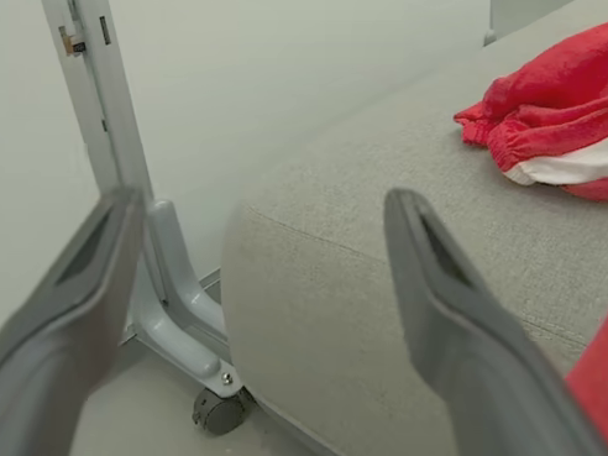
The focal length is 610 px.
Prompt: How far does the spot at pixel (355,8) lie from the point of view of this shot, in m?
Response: Roughly 1.021 meters.

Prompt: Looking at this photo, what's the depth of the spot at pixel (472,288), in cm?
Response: Roughly 8.5 centimeters.

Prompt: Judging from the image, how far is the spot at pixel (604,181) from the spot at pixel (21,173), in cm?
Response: Roughly 58.6 centimeters.

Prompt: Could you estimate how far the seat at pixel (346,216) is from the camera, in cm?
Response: Roughly 53.7 centimeters.

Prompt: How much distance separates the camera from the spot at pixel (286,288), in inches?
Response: Roughly 21.9 inches.

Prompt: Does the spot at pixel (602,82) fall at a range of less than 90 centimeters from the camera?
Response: Yep.

